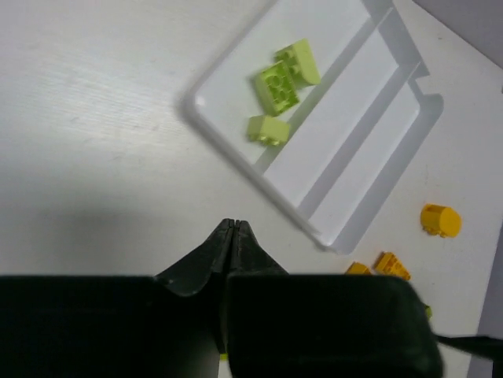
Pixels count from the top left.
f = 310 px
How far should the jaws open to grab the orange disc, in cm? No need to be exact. 5 centimeters.
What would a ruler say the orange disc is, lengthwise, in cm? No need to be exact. 7 centimeters.
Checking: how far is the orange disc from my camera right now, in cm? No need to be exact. 46 centimeters.
